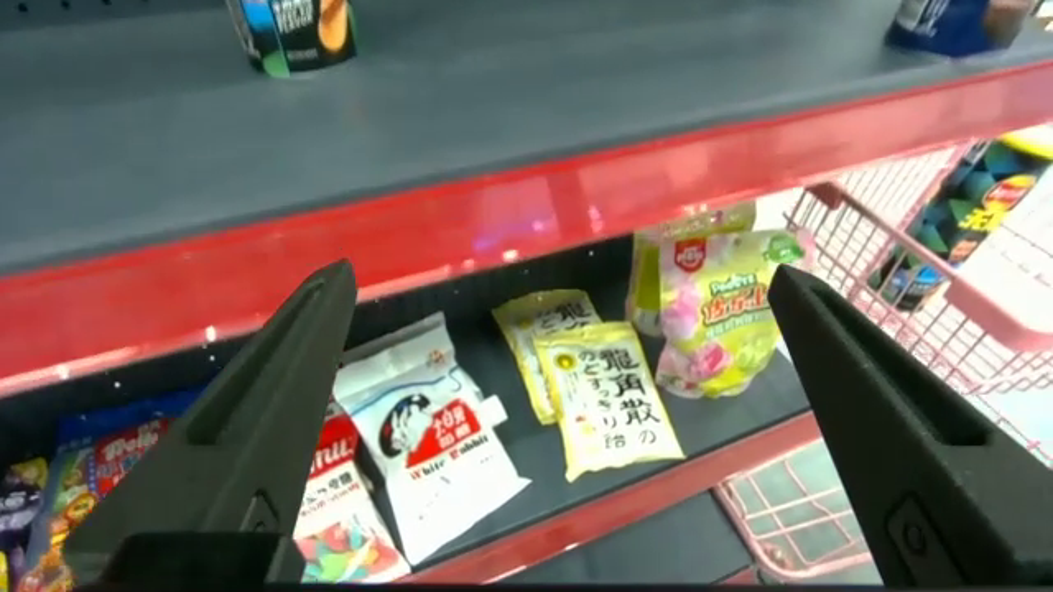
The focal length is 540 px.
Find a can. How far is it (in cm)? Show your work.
Position in the image: (298, 35)
Endpoints: (241, 38), (356, 38)
Size in the image = 356 − 241 = 115 px
Actual size ≈ 6.3 cm
Depth = focal length × actual size / size in the image = 540 × 6.3 / 115 = 29.6 cm
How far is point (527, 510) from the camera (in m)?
0.549
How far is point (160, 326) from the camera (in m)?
0.207
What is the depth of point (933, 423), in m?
0.087
